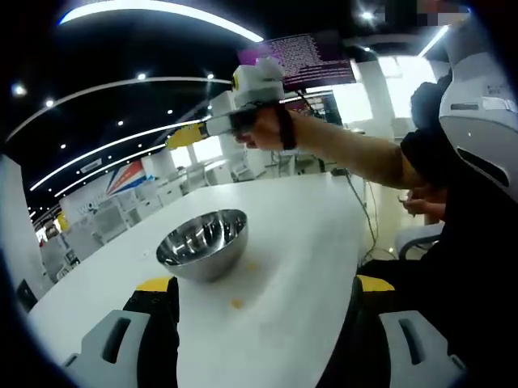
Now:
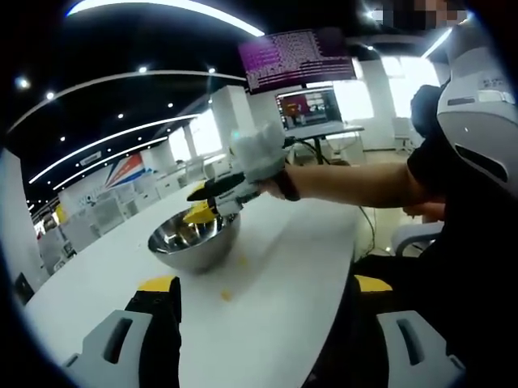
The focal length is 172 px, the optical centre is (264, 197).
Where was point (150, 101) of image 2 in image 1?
[149, 108]
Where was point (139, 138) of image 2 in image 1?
[139, 145]
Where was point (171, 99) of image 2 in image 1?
[170, 105]
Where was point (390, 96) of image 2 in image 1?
[388, 97]
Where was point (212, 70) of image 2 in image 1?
[211, 76]
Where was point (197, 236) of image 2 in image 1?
[204, 245]
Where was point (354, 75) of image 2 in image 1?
[354, 78]
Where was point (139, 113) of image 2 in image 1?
[139, 120]
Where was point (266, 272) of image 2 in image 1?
[275, 279]
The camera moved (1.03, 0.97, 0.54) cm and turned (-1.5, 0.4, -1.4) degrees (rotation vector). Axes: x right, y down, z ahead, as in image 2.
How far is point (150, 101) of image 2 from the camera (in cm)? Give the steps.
Same point in image 1: (149, 108)
Lens distortion: too large to triangulate
Estimated depth ≈ 295.1 cm
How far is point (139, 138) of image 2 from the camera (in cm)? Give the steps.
Same point in image 1: (139, 145)
Lens distortion: too large to triangulate
Estimated depth ≈ 475.9 cm
